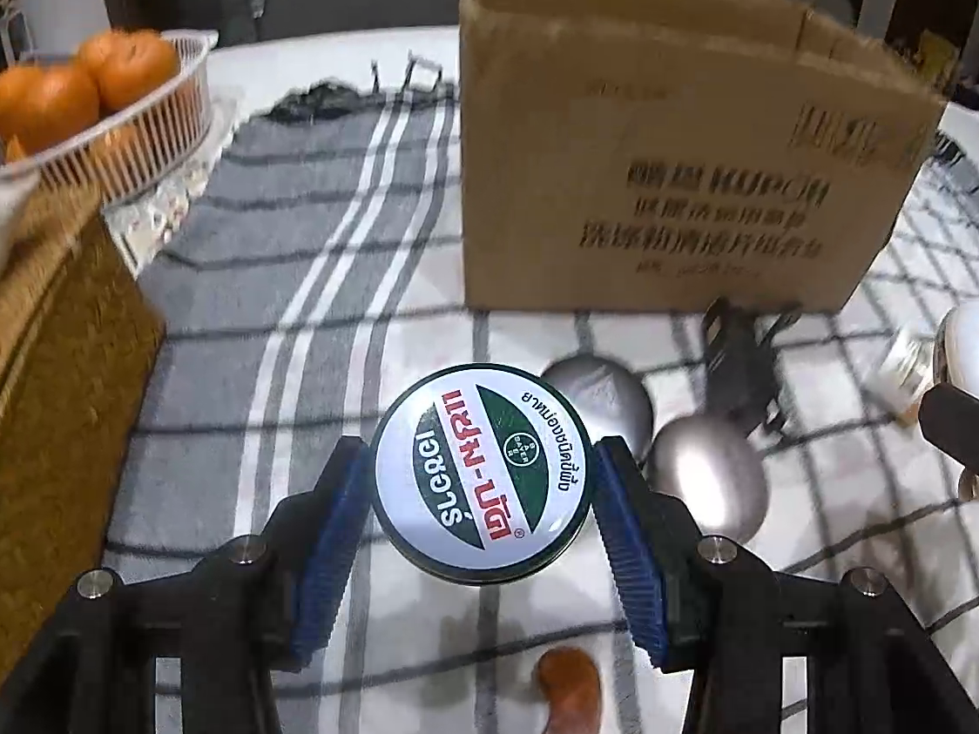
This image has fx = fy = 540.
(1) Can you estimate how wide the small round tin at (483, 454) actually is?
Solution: Approx. 4.4 cm
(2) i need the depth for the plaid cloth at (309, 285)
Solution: Approx. 28.9 cm
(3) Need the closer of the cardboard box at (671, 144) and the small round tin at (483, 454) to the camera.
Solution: The small round tin
